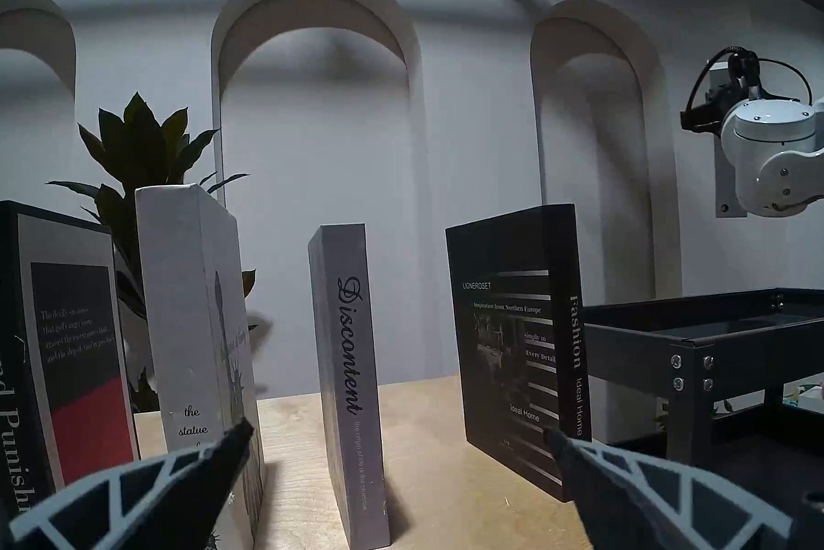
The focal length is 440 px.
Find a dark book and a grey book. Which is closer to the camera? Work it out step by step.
Dark book: pixel (512, 264), depth: about 38.8 cm
Grey book: pixel (342, 302), depth: about 30.3 cm
Depths: 30.3 < 38.8
Closer: grey book
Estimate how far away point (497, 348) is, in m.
0.432
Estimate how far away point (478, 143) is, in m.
1.769
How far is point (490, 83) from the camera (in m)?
1.766
